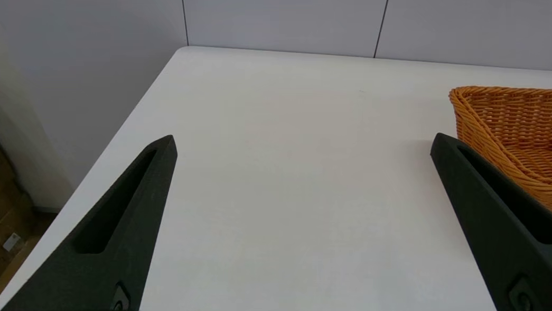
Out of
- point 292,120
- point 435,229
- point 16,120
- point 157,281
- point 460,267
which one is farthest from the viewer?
point 16,120

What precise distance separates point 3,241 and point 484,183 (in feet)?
4.65

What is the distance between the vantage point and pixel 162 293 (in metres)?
0.30

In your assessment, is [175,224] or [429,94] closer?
[175,224]

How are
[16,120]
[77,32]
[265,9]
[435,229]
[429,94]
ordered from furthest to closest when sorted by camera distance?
1. [16,120]
2. [77,32]
3. [265,9]
4. [429,94]
5. [435,229]

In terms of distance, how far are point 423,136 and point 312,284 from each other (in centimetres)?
31.8

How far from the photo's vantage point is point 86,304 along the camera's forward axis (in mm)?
64

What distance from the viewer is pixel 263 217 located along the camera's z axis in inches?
14.97

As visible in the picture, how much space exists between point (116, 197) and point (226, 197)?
0.31m

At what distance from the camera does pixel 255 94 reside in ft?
1.94

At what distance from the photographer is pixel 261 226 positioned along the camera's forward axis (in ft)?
1.22

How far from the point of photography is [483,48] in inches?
28.24

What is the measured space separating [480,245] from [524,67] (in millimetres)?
844

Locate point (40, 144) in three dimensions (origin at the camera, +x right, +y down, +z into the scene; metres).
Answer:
(-0.704, -0.034, 1.027)

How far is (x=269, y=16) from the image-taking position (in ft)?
2.30

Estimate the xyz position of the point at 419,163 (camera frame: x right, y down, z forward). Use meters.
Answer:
(0.200, 0.011, 0.467)

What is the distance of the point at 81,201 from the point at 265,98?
319 millimetres

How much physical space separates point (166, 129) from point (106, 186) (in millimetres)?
130

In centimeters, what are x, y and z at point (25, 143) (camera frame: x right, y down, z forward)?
(-74.9, -3.6, 102.8)

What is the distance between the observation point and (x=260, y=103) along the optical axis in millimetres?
569

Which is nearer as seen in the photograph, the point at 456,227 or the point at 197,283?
the point at 197,283

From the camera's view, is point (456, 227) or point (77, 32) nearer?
point (456, 227)

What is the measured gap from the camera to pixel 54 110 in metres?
0.91
